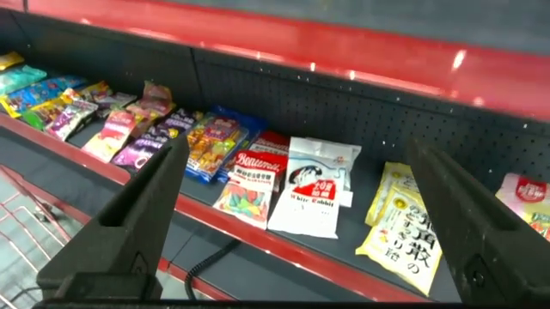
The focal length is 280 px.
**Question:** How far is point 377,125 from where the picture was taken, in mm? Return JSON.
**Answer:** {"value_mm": 657}

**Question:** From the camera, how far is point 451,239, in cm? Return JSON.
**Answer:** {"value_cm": 9.3}

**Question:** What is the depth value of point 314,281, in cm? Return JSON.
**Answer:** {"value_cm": 89.2}

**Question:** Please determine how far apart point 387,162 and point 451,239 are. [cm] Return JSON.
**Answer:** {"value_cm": 65.2}

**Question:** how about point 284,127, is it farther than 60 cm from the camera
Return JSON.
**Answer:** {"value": true}

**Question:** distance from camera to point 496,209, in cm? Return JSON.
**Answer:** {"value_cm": 8.3}

